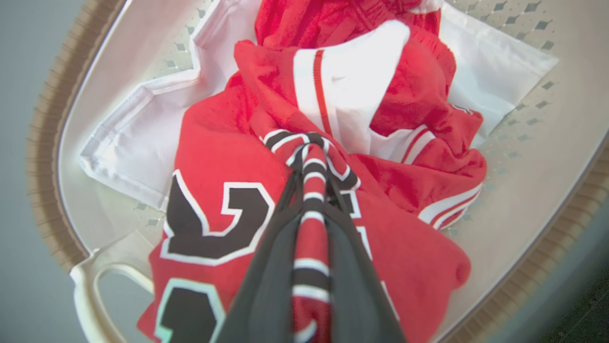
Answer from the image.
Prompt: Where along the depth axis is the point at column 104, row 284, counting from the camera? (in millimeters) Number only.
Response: 111

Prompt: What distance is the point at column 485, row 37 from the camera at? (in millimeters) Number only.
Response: 164

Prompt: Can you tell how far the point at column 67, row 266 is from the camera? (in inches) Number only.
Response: 4.2

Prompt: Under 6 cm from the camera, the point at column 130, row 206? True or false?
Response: False.

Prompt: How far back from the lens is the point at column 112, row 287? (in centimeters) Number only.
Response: 11.3

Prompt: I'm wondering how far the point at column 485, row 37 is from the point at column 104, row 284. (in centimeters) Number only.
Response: 28.3

